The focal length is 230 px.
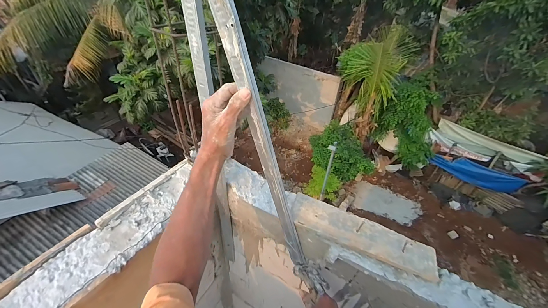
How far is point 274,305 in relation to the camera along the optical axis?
94.5cm

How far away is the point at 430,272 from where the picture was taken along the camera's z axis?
46.4 centimetres

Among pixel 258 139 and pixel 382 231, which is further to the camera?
pixel 382 231

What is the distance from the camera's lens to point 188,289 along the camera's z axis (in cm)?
34.9

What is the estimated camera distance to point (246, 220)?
26.26 inches

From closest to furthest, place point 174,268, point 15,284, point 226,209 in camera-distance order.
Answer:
1. point 174,268
2. point 15,284
3. point 226,209

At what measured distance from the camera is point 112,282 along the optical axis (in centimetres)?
44.8

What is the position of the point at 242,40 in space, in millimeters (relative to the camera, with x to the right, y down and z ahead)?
(-41, -147, 302)

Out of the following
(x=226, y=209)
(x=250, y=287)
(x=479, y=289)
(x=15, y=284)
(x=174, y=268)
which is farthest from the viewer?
(x=250, y=287)

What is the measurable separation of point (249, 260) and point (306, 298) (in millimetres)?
297

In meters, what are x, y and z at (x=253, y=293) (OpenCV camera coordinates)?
(-0.088, 0.601, 0.996)

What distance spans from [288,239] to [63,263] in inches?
17.91

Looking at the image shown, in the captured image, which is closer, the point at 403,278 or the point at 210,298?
the point at 403,278

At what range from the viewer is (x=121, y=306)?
0.483 metres

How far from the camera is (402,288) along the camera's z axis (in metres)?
0.472

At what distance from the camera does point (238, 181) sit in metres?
0.629

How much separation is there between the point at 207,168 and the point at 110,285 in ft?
1.044

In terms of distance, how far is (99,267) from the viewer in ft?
1.453

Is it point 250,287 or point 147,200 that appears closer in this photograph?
point 147,200

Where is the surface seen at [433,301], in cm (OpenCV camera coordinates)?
(30.9, 28.6, 44.8)

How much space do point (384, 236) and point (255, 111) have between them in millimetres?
403

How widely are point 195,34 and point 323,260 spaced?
558mm

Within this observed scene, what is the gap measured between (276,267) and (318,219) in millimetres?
307
